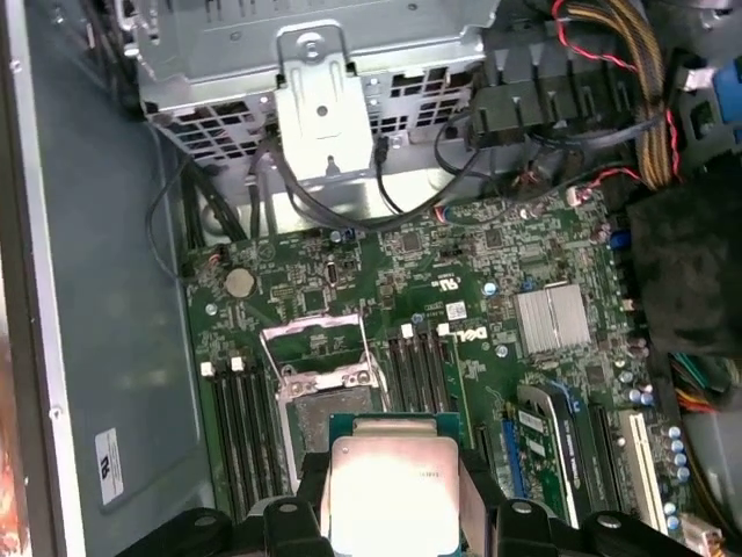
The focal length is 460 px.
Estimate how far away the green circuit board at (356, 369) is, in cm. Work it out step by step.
Real size ≈ 30.2 cm
Endpoints: (199, 390), (629, 334)
Size in pixels = √((629 − 199)² + (390 − 334)²) = 434 px
Depth = focal length × real size ÷ size in pixels = 460 × 30.2 ÷ 434 = 32.0 cm
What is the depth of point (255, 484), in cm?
31.0
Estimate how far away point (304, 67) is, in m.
0.251
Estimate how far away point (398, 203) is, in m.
0.342
